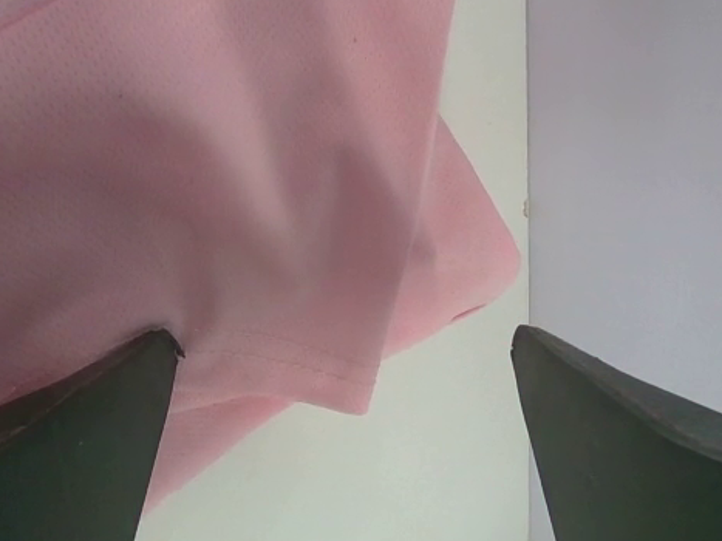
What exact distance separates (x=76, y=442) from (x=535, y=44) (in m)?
0.204

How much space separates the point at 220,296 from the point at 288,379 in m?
0.038

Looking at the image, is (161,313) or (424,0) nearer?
(161,313)

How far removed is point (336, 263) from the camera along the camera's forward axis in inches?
6.81

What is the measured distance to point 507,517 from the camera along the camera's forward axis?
39.9cm

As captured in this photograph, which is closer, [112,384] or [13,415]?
[13,415]

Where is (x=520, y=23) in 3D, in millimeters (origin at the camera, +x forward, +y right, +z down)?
(218, 57, -88)

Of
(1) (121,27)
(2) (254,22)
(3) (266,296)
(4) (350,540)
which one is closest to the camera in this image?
(1) (121,27)

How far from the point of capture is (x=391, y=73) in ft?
0.547

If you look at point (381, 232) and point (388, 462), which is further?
point (388, 462)

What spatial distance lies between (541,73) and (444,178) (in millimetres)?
72

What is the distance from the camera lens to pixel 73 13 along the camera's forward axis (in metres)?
0.107

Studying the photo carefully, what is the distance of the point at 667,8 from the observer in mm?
190

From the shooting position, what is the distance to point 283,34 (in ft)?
0.462

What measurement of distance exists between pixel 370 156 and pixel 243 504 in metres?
0.119

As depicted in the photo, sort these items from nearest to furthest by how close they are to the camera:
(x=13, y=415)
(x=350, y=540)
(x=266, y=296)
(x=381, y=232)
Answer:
(x=13, y=415)
(x=266, y=296)
(x=381, y=232)
(x=350, y=540)

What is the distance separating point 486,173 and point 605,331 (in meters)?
0.104

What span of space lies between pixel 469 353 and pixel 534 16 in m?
0.142

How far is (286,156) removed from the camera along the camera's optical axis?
0.501 feet

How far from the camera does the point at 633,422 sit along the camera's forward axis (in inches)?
3.52

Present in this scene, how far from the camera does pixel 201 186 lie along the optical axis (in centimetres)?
13.5

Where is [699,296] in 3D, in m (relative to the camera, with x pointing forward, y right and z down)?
(0.237, 0.132, 0.010)

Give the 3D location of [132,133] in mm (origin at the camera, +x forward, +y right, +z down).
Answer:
(121, -46, -28)
